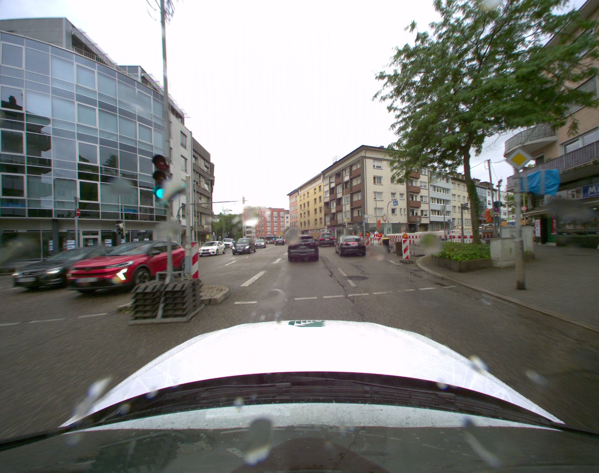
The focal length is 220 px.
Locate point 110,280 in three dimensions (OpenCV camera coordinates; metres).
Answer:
(-5.72, 1.33, 6.64)

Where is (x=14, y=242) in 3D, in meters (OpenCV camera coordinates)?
(-25.89, 0.68, 20.06)

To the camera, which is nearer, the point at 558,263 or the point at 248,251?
the point at 558,263

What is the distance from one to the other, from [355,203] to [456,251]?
115 ft

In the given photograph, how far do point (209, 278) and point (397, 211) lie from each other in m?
42.4

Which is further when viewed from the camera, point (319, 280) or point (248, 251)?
point (248, 251)

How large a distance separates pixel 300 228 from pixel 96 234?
56.4 metres

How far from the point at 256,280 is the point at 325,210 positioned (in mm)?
47545

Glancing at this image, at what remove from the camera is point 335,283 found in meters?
7.16

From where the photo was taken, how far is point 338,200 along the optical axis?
4968cm

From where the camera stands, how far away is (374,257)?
46.1 ft

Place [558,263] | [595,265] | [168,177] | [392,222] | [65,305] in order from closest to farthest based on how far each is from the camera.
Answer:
1. [168,177]
2. [65,305]
3. [595,265]
4. [558,263]
5. [392,222]

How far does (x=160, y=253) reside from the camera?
26.1 ft

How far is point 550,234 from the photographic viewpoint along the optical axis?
15535 millimetres

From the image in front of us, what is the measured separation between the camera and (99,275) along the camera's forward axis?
6453 millimetres

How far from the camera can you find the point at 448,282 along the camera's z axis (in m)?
6.76

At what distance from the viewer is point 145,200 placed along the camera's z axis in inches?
893

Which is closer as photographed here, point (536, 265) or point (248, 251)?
point (536, 265)

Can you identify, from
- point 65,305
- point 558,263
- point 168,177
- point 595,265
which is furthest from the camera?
point 558,263

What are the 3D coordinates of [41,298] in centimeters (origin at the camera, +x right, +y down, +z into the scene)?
(-766, 183, 654)

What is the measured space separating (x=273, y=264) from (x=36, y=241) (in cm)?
2072

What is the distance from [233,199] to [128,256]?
56.5 feet

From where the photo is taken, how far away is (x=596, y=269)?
694 centimetres
